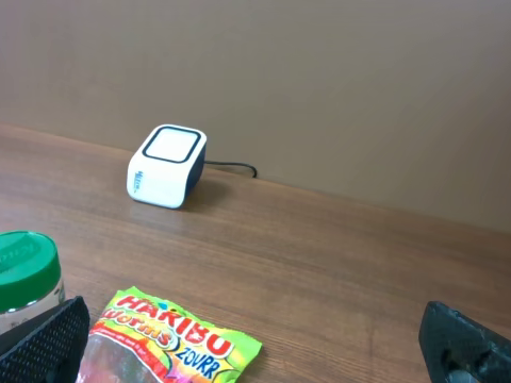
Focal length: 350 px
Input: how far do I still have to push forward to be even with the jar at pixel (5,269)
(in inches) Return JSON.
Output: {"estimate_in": 4.7}
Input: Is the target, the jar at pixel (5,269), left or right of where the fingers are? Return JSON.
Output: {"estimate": "left"}
